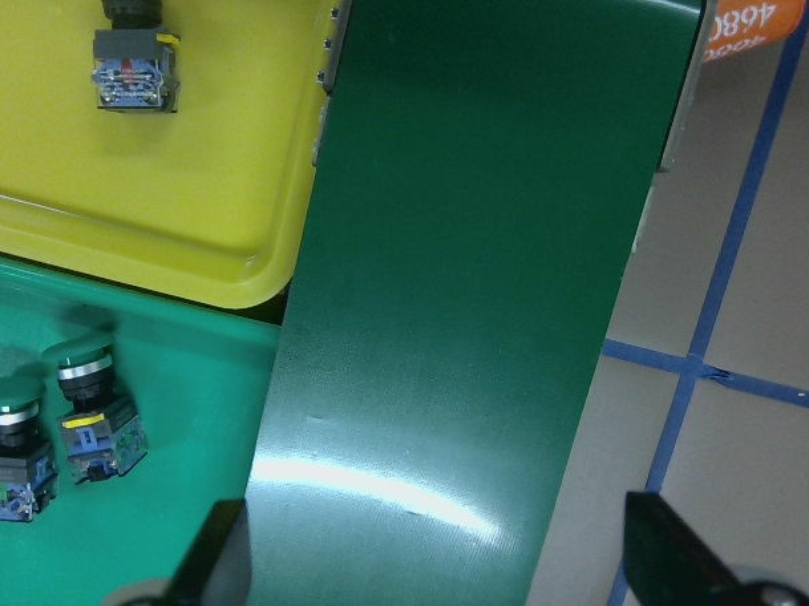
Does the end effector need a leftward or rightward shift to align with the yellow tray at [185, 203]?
Left

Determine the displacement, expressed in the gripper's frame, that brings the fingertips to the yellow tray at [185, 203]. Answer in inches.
Left by 5 inches; up by 3 inches; forward by 8 inches

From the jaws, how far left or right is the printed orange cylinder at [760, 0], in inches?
Right by 7 inches

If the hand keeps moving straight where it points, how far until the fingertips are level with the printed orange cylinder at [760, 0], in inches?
6 inches

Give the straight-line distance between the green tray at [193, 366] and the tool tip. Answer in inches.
9 inches

